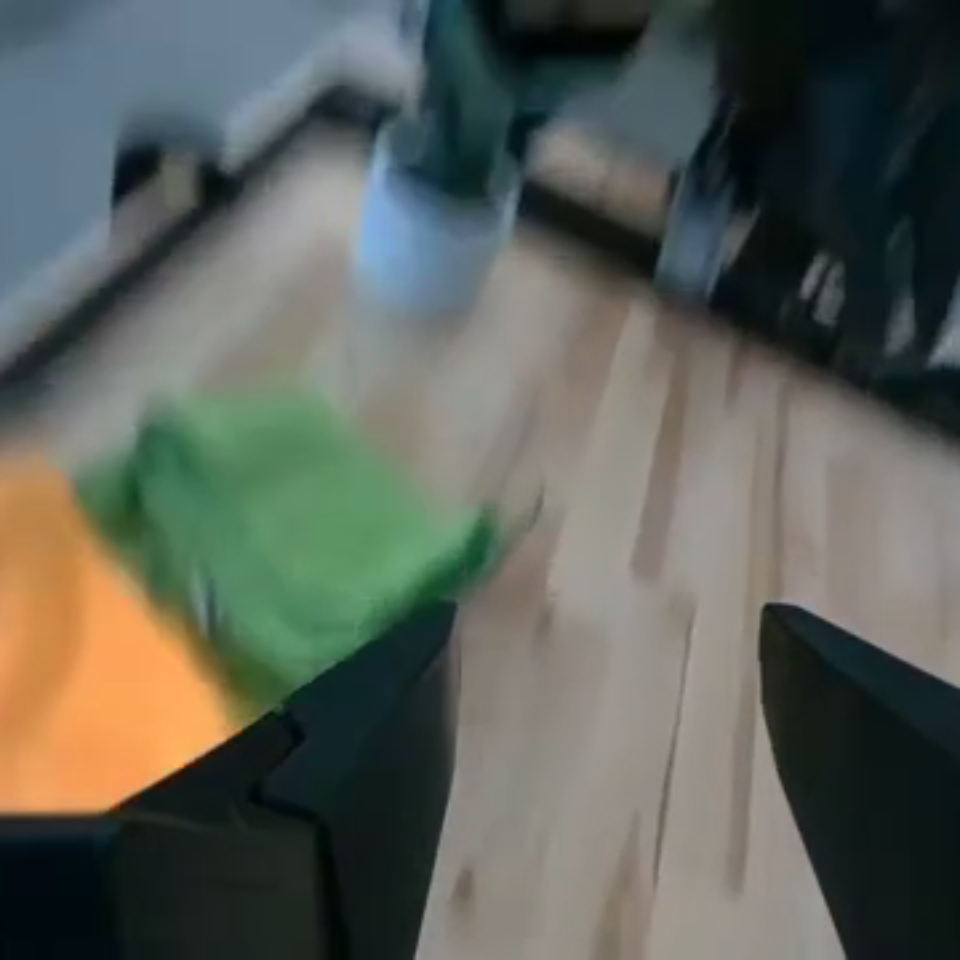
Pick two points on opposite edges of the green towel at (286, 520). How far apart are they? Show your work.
Real span: about 10.7 cm
Opposite edges: (179, 611), (369, 451)
Span in pixels = sqrt((369 - 179)^2 + (611 - 451)^2) = 248 px
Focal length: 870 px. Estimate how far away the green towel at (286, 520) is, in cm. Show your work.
Distance = focal length * real span / span in pixels = 870 * 10.7 / 248 = 37.5 cm
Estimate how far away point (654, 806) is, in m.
0.408
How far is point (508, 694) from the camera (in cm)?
41.8
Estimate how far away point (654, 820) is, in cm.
40.5
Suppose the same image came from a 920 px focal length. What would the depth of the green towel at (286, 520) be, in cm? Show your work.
Distance = focal length * real span / span in pixels = 920 * 10.7 / 248 = 39.7 cm
